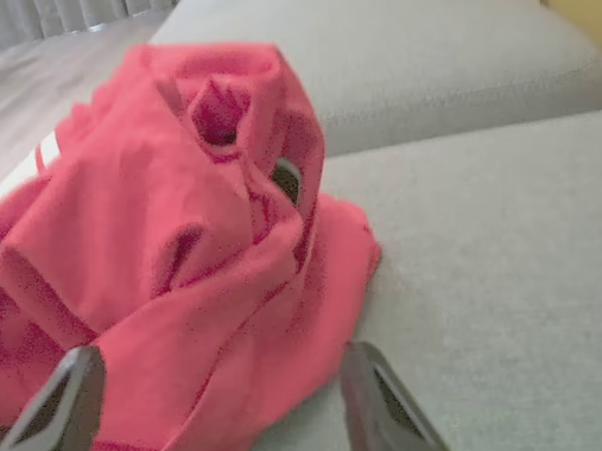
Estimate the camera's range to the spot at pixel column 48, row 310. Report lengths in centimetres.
17.2cm

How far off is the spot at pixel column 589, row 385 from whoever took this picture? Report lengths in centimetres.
18.8cm

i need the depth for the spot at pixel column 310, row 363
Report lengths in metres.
0.189m

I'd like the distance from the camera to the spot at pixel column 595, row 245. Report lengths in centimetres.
25.2cm

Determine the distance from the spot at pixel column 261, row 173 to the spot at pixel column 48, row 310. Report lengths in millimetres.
81mm

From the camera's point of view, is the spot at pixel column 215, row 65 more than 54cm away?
No

